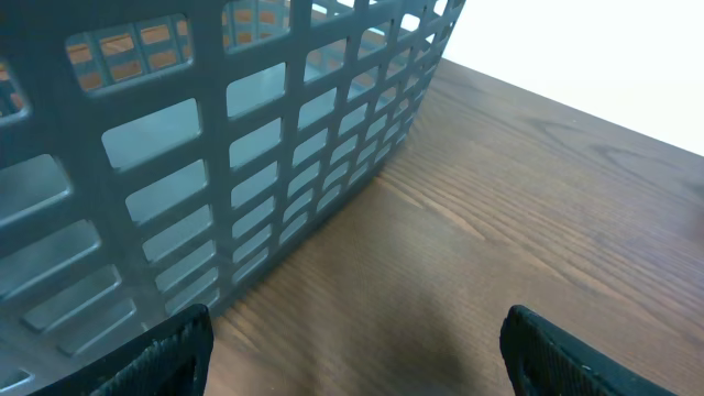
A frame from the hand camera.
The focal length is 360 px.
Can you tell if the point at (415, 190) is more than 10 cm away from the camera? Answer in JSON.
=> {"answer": true}
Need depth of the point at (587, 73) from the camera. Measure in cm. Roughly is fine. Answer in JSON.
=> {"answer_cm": 51}
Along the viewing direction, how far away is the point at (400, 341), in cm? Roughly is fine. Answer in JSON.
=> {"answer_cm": 24}
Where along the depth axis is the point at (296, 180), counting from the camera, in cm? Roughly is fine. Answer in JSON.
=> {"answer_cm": 20}
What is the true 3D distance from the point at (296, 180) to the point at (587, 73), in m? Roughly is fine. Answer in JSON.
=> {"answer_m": 0.51}
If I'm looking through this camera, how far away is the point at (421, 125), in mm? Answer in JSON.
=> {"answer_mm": 425}
